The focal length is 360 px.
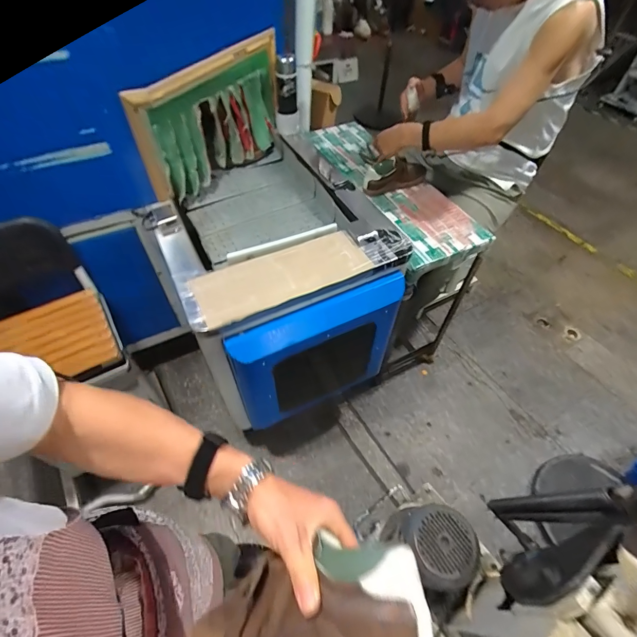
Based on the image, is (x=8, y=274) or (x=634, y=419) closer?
(x=8, y=274)

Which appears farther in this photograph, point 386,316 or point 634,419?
point 634,419

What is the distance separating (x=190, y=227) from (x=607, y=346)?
1.780 meters

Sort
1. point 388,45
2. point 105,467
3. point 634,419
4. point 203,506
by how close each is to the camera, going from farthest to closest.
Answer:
point 388,45 > point 634,419 > point 203,506 > point 105,467

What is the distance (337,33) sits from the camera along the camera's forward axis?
1.874 m

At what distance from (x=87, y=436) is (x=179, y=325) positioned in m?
1.068

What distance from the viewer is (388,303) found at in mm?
929

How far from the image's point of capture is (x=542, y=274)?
73.24 inches

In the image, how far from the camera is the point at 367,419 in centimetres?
142.1

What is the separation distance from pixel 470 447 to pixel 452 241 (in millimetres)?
785

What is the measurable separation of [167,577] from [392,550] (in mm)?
327

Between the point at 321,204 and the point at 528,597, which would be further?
the point at 321,204

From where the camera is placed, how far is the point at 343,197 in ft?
3.421

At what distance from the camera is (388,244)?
0.923 metres

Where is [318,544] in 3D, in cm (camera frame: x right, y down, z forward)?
(0.0, 21.1, 33.8)

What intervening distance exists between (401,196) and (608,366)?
46.93 inches

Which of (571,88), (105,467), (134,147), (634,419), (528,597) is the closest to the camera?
(105,467)

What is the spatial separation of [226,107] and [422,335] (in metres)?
1.195

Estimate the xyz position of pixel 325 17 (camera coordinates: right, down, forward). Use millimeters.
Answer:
(33, -1442, 1736)

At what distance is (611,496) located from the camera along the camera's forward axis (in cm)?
45.4

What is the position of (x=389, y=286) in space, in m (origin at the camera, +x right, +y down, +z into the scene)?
(0.183, -0.081, 0.931)

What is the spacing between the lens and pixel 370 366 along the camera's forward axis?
1.097 meters

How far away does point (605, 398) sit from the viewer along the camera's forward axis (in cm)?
144.9
